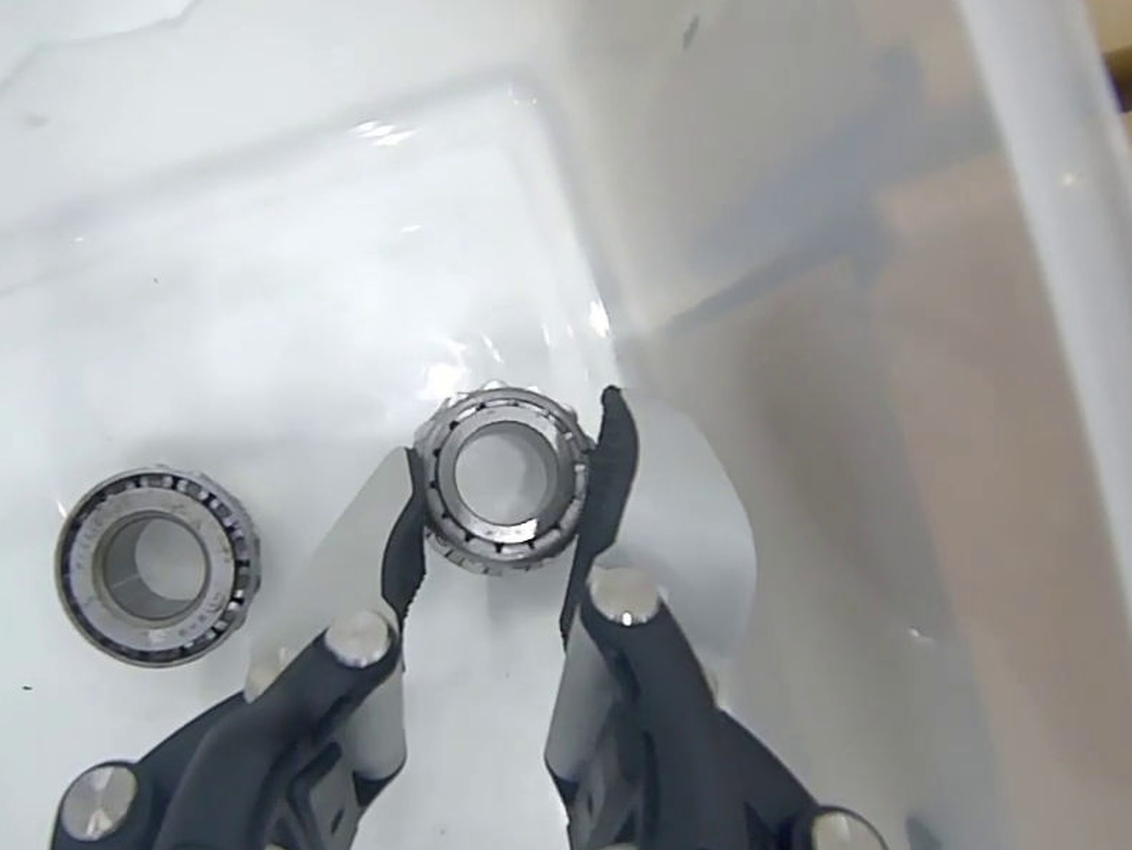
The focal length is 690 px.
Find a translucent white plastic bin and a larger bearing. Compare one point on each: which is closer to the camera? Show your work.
Translucent white plastic bin: pixel (692, 67), depth ≈ 9.4 cm
Larger bearing: pixel (158, 554), depth ≈ 13.4 cm
Compare the depths: 9.4 < 13.4
Answer: translucent white plastic bin
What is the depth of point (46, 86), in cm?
14.1
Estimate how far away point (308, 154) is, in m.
0.144
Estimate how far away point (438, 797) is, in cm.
14.7
